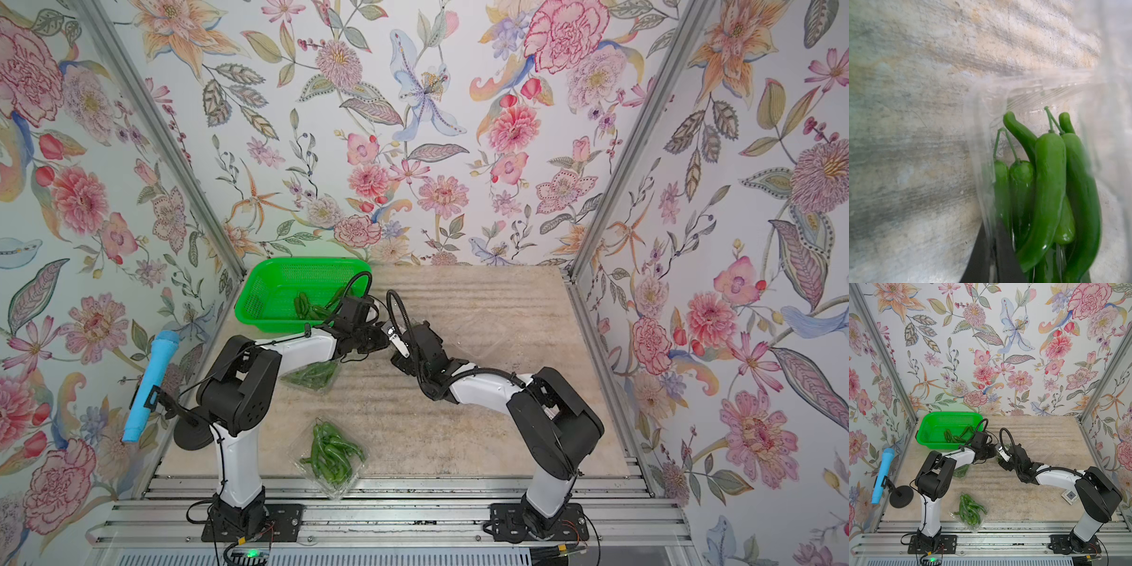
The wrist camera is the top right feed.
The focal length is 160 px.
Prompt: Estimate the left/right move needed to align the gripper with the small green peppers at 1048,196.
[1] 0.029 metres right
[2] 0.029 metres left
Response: [1] 0.029 metres right

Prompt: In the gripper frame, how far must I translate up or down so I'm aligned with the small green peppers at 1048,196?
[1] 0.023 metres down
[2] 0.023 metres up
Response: [2] 0.023 metres up

